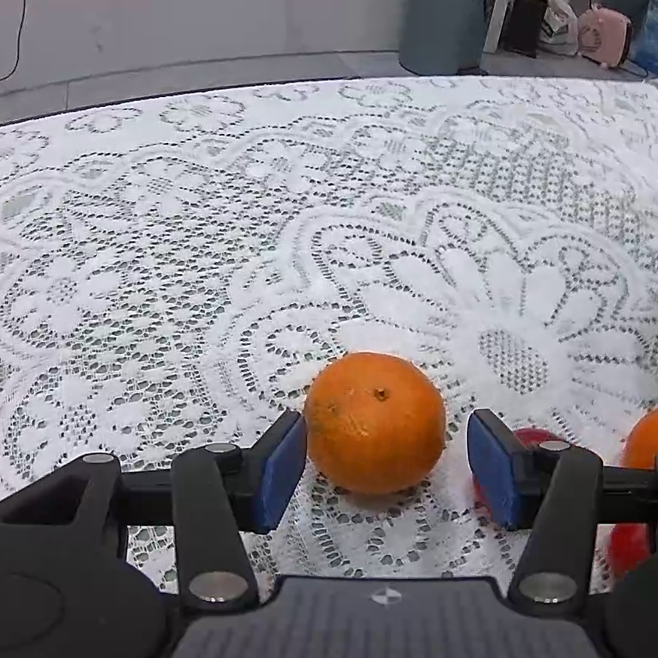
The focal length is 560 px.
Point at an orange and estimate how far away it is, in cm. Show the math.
Location: (376, 417)
Endpoints: (374, 353), (374, 494)
Size in pixels = 494 - 353 = 141 px
Real size ≈ 4.6 cm
Distance = focal length * real size / size in pixels = 560 * 4.6 / 141 = 18.3 cm
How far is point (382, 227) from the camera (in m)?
0.293
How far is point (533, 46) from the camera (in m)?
1.931
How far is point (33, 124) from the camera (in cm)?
33.0
